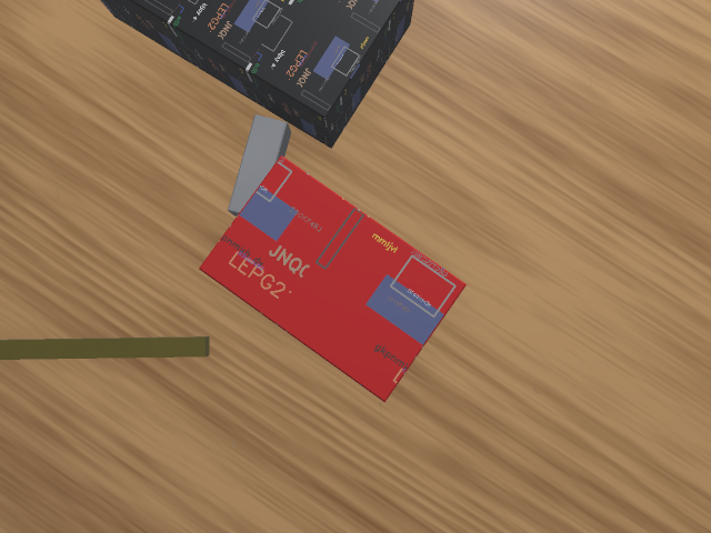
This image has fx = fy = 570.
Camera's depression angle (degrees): 86
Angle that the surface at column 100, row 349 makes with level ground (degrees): 0
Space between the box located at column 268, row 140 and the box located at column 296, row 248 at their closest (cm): 0.5
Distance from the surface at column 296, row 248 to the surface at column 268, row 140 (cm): 10.2
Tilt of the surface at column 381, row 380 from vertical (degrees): 90
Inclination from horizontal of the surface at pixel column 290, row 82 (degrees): 0
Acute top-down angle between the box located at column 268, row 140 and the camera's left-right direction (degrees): 75
